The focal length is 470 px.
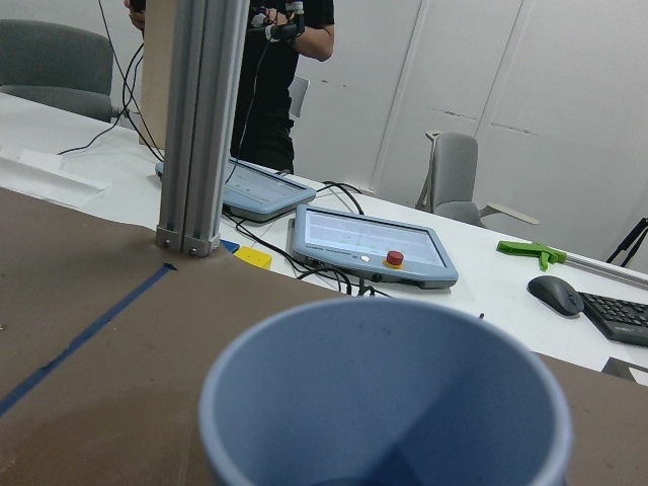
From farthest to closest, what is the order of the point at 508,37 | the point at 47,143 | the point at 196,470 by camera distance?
the point at 508,37 → the point at 47,143 → the point at 196,470

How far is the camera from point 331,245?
0.828 m

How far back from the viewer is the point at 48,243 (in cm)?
50.5

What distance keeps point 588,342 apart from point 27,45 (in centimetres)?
219.2

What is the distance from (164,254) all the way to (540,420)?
1.465 feet

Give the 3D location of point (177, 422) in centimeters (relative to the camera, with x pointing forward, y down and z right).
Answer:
(33.5, 13.0, -10.6)

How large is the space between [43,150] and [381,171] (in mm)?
1711

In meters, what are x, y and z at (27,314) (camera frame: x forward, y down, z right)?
(0.401, 0.063, -0.255)

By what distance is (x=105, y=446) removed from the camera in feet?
1.003

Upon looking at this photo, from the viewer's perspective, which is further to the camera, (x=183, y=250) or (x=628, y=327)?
(x=628, y=327)

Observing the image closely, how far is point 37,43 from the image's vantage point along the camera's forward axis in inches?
74.42

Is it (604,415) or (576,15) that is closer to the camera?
(604,415)

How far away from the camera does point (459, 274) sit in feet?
2.957

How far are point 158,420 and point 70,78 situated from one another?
6.842 ft

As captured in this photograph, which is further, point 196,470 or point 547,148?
point 547,148

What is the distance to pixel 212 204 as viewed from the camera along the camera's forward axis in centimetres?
50.9

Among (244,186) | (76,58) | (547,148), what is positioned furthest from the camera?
(547,148)

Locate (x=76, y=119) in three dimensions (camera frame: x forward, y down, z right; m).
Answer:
(1.269, -0.330, -0.675)

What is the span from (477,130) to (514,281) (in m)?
1.540

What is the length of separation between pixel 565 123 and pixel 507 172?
33.5cm

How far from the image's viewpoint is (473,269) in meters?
0.935

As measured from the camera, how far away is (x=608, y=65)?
207.0cm

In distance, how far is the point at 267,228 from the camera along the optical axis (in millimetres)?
901
